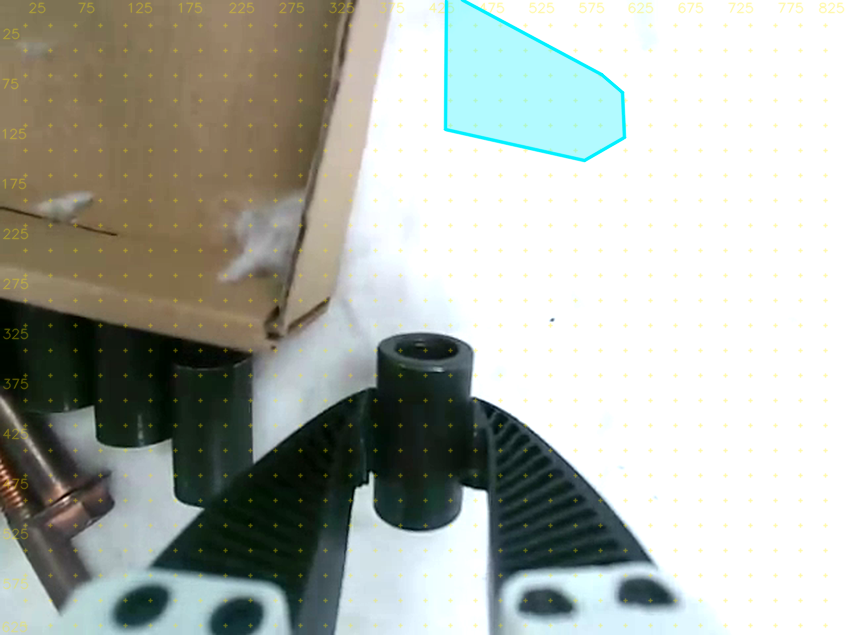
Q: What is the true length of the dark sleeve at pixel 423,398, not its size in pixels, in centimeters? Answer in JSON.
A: {"estimate_cm": 3.9}
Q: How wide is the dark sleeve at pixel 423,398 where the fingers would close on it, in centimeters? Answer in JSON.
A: {"estimate_cm": 1.9}
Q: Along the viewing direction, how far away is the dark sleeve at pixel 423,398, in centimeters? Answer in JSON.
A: {"estimate_cm": 11.0}
